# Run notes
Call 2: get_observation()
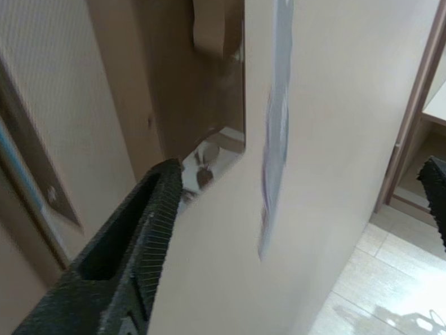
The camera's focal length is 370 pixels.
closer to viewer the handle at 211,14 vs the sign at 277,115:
The handle.
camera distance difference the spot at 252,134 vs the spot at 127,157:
11.5 centimetres.
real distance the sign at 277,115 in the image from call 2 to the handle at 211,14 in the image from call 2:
17.8 centimetres.
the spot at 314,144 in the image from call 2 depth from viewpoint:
44.8 centimetres.
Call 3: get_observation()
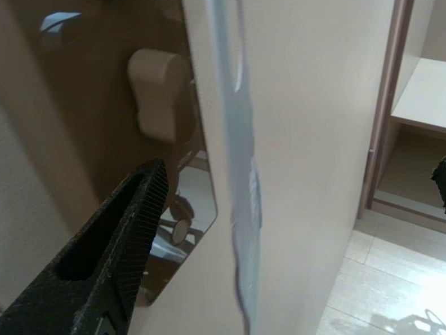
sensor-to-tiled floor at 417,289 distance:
102.1 centimetres.
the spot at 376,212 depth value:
124.6 centimetres.
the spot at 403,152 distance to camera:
137.1 centimetres.
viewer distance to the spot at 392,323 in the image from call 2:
95.8 centimetres.
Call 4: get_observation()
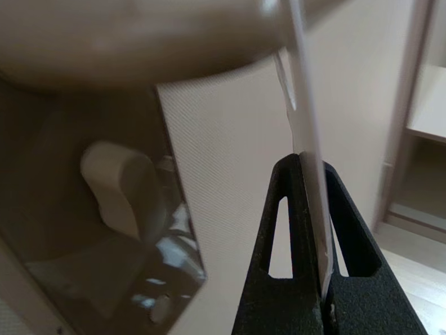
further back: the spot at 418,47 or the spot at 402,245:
The spot at 402,245.
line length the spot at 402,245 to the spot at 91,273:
116.8 centimetres.
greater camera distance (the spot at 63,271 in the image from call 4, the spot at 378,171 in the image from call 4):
The spot at 378,171 in the image from call 4.
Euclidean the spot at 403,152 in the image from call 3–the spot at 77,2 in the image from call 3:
145.4 centimetres.
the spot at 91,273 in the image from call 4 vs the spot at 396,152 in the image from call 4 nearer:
The spot at 91,273 in the image from call 4.
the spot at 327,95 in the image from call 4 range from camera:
45.0 centimetres.
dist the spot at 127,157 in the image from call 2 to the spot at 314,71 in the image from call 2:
24.5 centimetres.
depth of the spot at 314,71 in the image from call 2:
36.7 centimetres.
